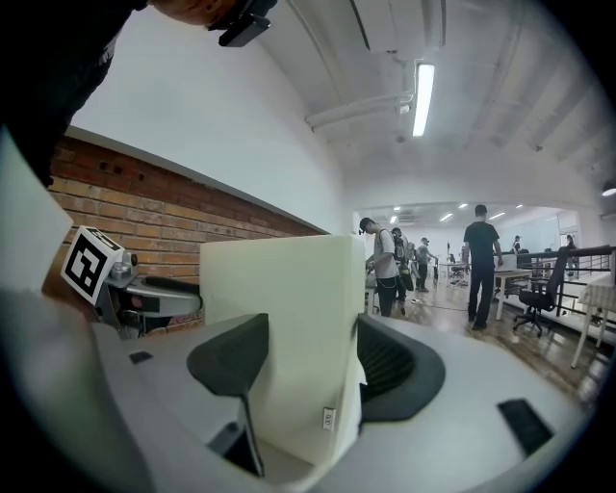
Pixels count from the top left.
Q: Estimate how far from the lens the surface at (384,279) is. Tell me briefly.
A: The depth is 5.7 ft.
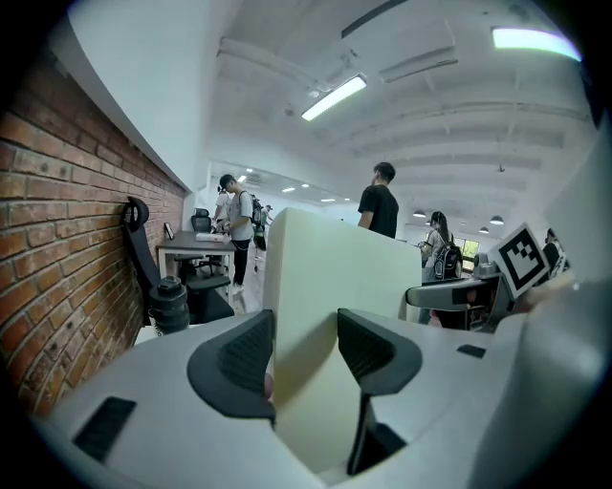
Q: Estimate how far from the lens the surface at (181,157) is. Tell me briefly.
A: The depth is 3.5 ft.
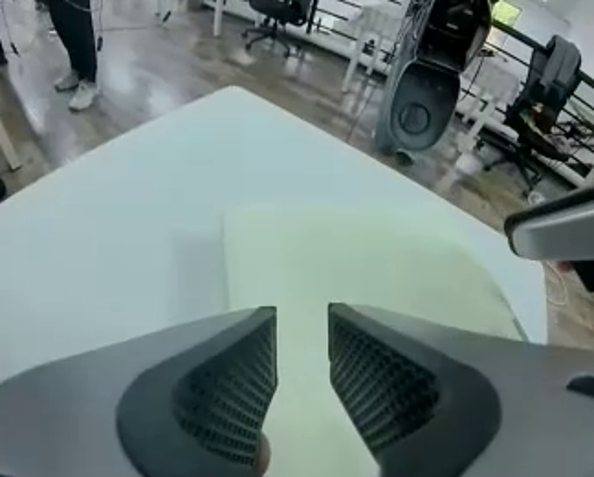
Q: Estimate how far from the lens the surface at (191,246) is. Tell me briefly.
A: The depth is 0.9 ft.
